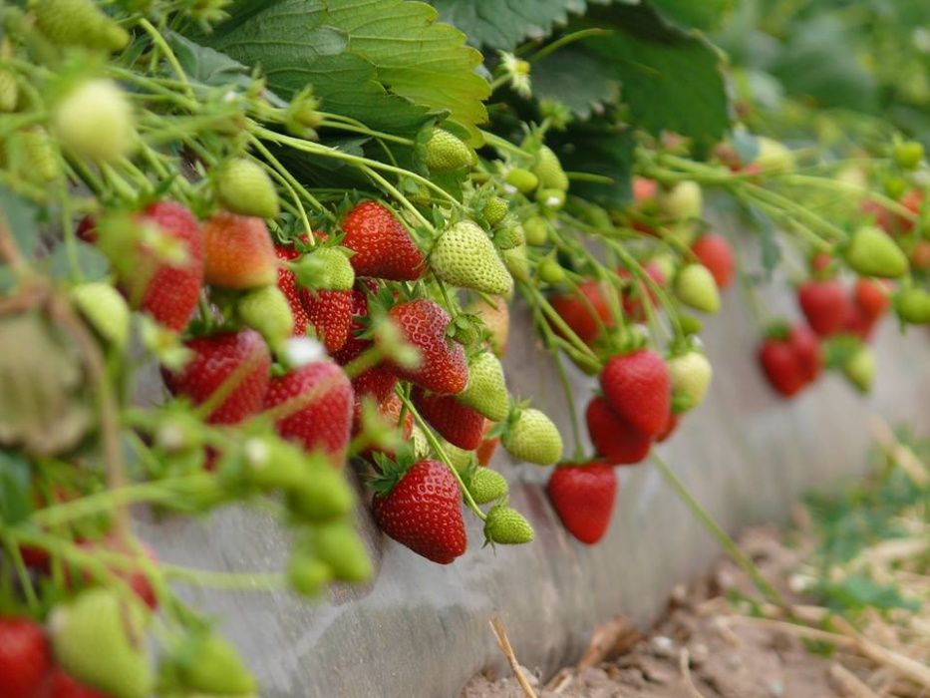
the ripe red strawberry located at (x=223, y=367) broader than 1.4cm yep
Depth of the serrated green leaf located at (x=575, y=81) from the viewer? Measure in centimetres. 85.9cm, roughly.
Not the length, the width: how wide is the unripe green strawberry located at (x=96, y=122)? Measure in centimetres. It's about 2.1cm across.
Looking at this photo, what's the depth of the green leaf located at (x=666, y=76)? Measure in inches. The depth is 35.3in.
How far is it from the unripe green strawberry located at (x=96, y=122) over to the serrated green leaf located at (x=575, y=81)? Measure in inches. Straight line: 15.0in.
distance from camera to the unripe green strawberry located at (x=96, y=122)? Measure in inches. Estimated at 20.1in.
